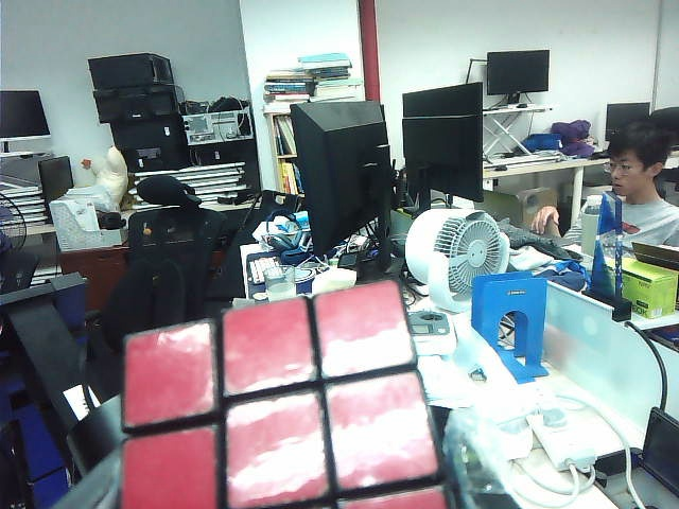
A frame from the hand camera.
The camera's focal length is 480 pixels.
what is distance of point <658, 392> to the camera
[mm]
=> The camera is 747 millimeters from point <658, 392>.
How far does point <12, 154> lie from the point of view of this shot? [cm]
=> That's 325.0 centimeters.
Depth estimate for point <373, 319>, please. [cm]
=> I'd say 9.9 centimeters.
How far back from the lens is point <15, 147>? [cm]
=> It's 334.1 centimeters away.
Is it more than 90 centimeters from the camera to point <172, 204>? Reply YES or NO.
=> YES
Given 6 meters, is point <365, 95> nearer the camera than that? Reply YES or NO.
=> YES
